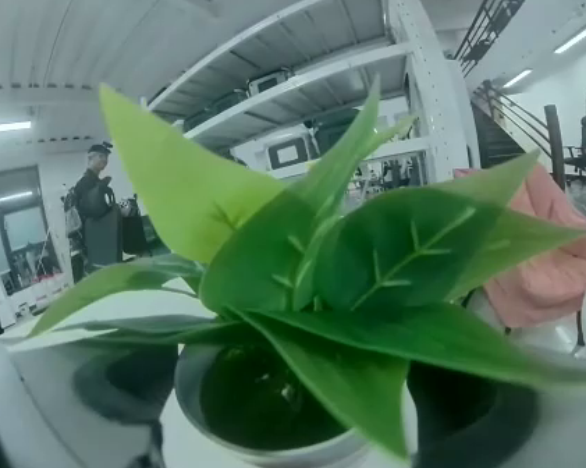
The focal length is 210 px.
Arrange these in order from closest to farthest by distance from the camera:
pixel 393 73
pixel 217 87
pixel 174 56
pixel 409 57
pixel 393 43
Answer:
1. pixel 409 57
2. pixel 393 73
3. pixel 393 43
4. pixel 217 87
5. pixel 174 56

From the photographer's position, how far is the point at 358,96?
1.176 metres

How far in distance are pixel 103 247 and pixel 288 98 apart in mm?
1220

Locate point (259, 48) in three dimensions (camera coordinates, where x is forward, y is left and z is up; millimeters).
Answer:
(1033, 204, 1169)

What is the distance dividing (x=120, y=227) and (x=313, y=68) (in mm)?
1643

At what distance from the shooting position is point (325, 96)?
3.656ft

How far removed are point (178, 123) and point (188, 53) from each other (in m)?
1.273

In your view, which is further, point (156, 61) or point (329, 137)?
point (156, 61)

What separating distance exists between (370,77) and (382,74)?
0.061m

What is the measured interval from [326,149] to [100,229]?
1190 millimetres

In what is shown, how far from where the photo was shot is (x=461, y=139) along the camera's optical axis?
37.68 inches

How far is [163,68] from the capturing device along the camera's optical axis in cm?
189.4

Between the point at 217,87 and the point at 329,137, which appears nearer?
the point at 329,137

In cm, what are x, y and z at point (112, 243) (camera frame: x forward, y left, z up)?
(73.1, 77.8, -4.8)

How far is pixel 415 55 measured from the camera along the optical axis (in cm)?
61.5

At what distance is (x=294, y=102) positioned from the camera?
1.122m

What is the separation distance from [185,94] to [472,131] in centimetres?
404.0

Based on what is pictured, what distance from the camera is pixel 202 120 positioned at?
51.61 inches

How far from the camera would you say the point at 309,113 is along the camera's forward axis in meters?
1.366

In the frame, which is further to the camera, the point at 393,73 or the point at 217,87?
the point at 217,87

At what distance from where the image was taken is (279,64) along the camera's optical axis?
4.180ft

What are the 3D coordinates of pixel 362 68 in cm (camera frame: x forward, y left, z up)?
(79.9, -33.5, 77.2)

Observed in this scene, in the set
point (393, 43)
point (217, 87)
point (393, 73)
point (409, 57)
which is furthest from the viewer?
point (217, 87)
